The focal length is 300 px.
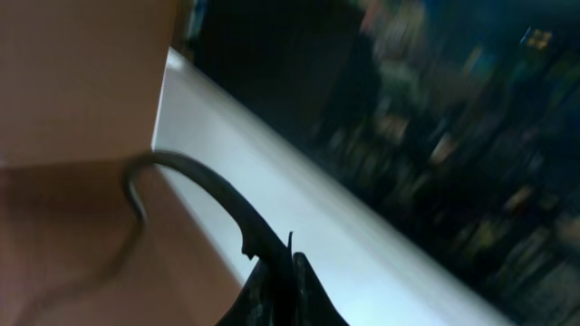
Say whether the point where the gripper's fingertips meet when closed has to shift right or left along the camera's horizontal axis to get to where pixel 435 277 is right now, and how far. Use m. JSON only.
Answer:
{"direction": "right", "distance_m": 0.237}

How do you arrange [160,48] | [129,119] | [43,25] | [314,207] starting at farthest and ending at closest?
[129,119] → [160,48] → [43,25] → [314,207]

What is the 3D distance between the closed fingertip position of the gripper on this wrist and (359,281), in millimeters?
502

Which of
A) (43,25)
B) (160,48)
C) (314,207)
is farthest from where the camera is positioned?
(160,48)

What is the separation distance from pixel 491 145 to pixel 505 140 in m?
0.028

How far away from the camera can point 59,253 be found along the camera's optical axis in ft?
2.241

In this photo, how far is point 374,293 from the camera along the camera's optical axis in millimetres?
521

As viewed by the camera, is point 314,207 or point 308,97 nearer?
point 314,207

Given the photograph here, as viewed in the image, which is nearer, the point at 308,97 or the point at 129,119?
the point at 308,97

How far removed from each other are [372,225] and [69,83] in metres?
0.891

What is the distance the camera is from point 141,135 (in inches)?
41.96

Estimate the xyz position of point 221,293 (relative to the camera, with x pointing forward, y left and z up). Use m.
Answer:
(0.744, 0.168, -0.336)

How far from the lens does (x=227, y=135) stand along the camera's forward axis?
792mm

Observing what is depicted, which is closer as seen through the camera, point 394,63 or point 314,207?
point 314,207

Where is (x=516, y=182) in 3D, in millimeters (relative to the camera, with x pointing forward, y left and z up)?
(645, -505, -47)

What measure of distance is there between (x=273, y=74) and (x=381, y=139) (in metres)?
0.386

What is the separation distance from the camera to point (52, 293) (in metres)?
0.607

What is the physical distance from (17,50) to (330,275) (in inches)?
35.80

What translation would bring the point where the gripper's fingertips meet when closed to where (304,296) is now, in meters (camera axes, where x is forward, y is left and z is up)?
(-0.029, -0.004, 0.005)

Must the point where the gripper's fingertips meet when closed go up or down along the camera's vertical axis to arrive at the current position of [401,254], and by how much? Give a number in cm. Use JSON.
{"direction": "down", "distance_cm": 12.4}

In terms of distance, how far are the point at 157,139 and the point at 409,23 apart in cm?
92.7

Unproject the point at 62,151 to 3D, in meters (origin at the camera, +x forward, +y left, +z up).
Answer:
(0.921, 0.710, 0.031)

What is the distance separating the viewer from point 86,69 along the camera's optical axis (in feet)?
2.733

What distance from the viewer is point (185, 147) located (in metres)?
0.961

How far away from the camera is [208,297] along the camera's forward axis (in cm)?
72.5

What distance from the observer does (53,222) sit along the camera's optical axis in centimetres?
74.5

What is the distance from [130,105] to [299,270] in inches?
41.84
